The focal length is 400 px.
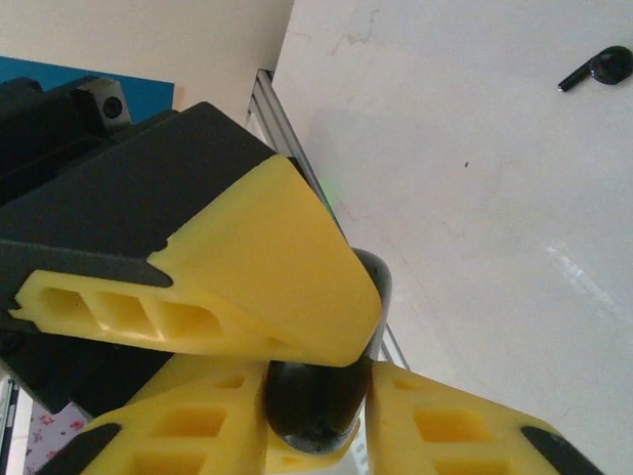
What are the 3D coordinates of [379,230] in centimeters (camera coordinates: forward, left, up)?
(35.2, -5.5, 0.6)

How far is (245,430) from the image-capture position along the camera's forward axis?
0.203ft

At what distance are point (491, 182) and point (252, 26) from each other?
481mm

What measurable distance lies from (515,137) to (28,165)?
0.762ft

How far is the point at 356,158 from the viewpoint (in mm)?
384

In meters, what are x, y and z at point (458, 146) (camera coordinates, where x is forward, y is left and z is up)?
(0.270, -0.095, 0.061)

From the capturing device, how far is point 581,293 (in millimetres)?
199

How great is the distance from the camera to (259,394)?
0.075 meters

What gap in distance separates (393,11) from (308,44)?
6.71 inches

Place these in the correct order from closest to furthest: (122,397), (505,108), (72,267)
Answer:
(72,267) < (122,397) < (505,108)

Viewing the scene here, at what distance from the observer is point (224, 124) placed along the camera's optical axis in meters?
0.078

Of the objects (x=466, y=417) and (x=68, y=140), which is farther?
(x=68, y=140)

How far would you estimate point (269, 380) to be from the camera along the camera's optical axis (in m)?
0.080

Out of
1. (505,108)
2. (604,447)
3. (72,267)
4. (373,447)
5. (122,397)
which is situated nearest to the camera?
(72,267)

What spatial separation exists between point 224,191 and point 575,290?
0.201 m

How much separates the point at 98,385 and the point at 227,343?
0.248ft

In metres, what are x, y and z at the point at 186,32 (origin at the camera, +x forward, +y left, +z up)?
(0.562, 0.183, 0.290)

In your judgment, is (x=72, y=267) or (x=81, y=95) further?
(x=81, y=95)

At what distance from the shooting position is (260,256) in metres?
0.063

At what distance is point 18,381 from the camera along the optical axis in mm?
106

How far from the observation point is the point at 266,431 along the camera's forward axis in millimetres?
83

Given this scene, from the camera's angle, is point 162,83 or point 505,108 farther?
point 162,83

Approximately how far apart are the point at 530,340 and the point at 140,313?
220mm
